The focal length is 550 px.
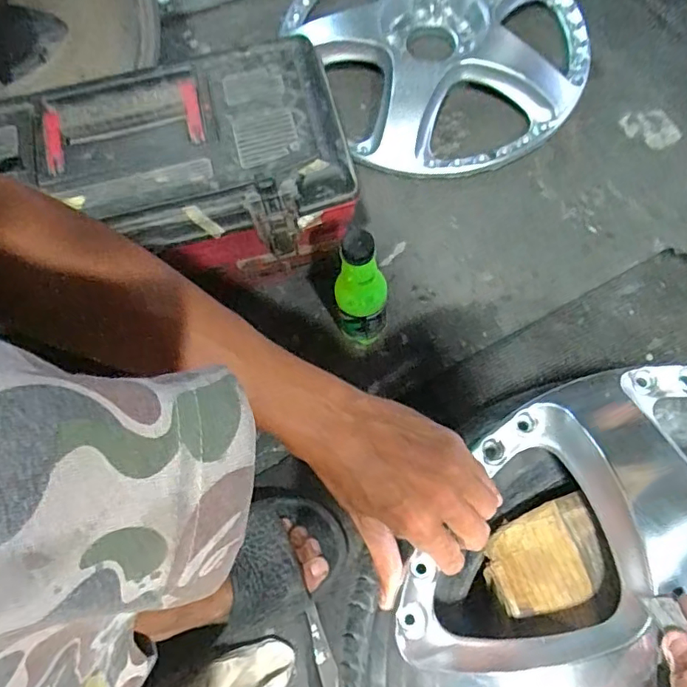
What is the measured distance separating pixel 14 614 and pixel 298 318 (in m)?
0.576

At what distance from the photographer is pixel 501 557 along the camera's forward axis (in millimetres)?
406

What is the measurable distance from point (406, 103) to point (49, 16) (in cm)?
51.8

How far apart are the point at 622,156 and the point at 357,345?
44.4 centimetres

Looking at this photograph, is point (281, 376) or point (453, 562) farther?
point (453, 562)

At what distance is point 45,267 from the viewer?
0.271 m

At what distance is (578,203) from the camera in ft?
2.341

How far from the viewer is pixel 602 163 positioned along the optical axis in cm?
73.2

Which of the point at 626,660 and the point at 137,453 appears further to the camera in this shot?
the point at 626,660

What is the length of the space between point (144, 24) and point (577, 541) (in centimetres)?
74.8

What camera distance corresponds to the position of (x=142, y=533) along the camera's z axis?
0.456ft

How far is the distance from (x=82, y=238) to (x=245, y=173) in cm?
25.0

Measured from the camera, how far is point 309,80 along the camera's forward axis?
1.776ft

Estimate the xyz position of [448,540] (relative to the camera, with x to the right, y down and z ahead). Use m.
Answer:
(0.069, 0.128, 0.358)

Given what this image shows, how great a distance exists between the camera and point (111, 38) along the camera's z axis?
28.90 inches

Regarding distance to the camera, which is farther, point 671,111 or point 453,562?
point 671,111

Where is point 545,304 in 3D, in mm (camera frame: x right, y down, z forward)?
(248, -48, 673)

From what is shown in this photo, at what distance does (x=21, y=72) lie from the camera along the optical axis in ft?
2.749

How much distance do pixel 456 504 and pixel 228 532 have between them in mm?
219

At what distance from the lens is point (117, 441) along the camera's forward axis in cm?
13.6

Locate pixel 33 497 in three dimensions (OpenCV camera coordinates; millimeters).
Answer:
(-71, 35, 125)

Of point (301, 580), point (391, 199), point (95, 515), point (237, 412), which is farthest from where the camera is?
point (391, 199)

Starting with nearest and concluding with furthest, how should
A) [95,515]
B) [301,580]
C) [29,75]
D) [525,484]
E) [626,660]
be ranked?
[95,515] → [626,660] → [525,484] → [301,580] → [29,75]
